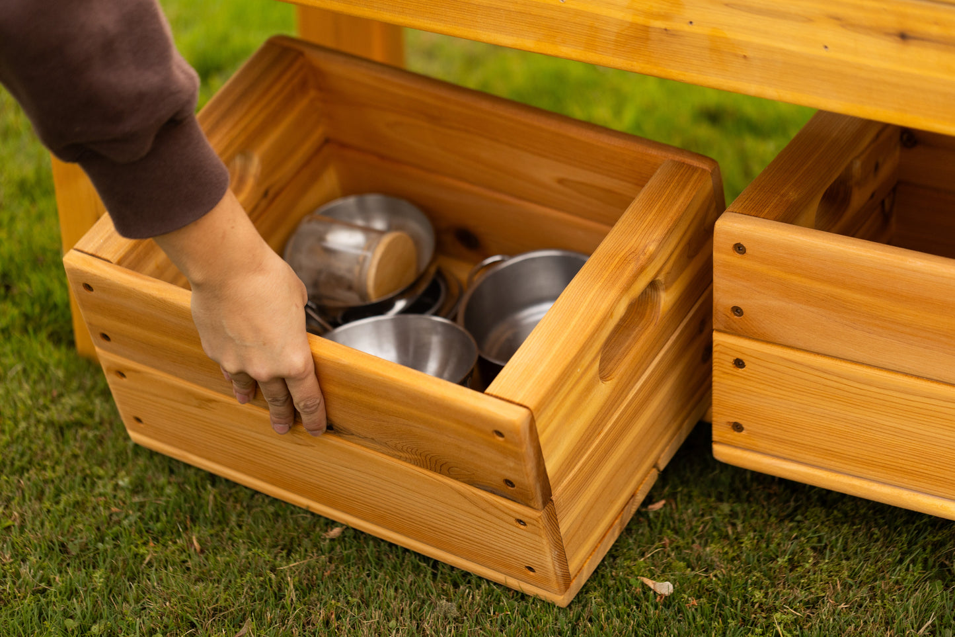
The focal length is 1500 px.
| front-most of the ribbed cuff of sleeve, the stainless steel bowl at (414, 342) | The ribbed cuff of sleeve. |
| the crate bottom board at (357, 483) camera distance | 119.5 cm. |
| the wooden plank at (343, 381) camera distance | 110.0 cm. |
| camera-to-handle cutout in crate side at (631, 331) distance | 115.5 cm. |
